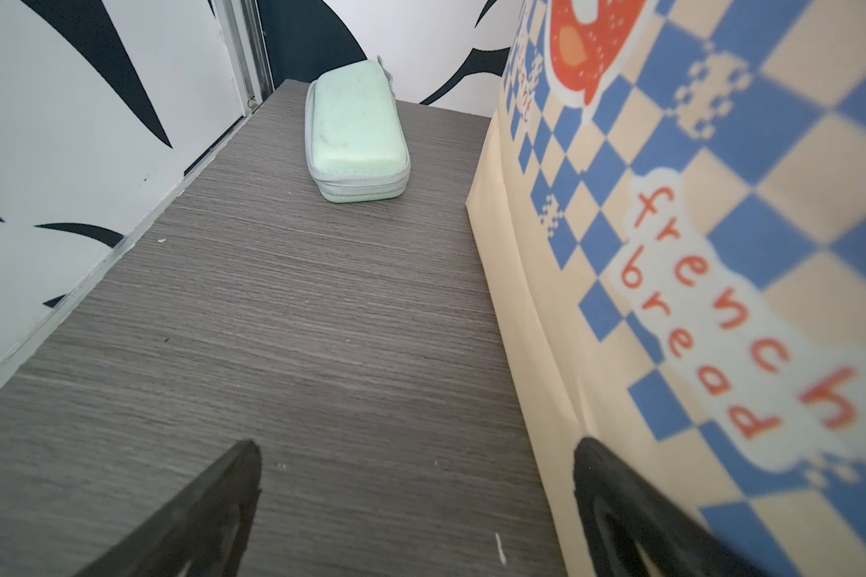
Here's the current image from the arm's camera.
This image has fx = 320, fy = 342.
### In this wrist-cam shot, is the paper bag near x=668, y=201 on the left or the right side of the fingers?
right

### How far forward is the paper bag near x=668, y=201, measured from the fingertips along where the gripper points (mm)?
13

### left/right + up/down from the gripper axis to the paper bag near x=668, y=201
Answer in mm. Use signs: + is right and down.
60, -68

